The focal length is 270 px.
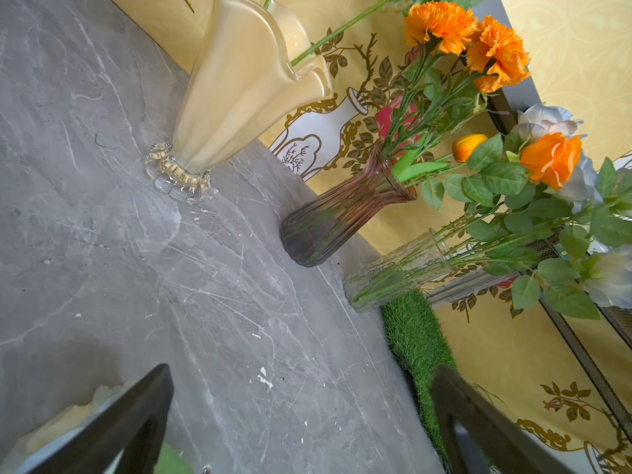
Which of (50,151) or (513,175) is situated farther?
(513,175)

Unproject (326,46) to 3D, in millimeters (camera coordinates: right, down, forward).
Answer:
(17, -342, 499)

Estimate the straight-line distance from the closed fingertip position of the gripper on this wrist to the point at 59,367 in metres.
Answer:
0.21

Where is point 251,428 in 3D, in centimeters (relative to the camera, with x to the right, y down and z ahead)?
(-6.9, 18.7, 27.7)

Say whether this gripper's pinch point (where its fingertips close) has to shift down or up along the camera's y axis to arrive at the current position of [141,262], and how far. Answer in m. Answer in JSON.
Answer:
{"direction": "up", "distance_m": 0.023}

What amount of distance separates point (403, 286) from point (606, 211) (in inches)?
11.98

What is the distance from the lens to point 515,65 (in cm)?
28.7

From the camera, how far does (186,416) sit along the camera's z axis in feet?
0.78

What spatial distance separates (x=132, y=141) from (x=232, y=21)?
21.9 cm

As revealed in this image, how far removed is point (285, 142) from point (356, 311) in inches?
15.40

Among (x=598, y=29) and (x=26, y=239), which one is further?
(x=598, y=29)

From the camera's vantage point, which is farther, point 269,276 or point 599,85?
point 599,85

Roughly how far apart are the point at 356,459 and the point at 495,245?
374 millimetres

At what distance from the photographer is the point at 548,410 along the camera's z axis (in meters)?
0.65

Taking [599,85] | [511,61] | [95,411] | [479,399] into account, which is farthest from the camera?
[599,85]

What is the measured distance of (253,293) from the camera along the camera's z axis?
14.36 inches

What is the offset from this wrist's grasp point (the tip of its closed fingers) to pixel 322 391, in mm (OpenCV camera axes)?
(15, 154, 281)

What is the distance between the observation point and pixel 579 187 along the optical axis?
1.293 ft

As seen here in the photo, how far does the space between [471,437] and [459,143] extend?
392 millimetres

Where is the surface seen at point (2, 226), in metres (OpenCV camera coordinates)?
(-0.255, -0.008, 0.197)

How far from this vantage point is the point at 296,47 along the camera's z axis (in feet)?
0.98

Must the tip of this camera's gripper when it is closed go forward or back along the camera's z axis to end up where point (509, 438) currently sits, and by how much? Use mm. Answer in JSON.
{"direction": "back", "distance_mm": 29}

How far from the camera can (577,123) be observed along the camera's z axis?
372mm

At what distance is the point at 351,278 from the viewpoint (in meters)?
0.55

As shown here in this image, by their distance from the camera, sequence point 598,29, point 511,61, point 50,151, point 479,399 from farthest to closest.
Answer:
point 598,29, point 511,61, point 50,151, point 479,399

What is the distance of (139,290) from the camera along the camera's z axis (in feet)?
0.83

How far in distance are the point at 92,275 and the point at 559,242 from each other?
67.2cm
